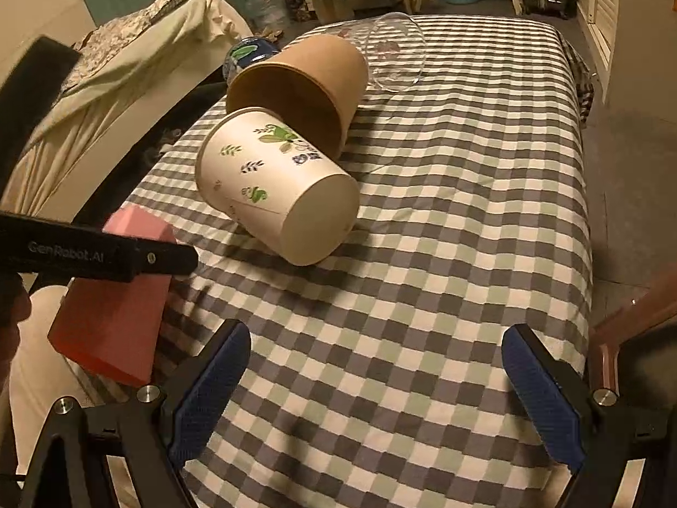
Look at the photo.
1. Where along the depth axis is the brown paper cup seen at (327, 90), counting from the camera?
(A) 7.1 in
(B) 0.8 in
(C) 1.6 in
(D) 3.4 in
A
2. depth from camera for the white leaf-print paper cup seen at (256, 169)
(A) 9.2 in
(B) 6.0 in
B
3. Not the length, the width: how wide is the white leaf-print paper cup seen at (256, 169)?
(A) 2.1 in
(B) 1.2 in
A
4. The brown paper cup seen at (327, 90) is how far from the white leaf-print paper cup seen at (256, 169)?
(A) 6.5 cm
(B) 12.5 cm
A
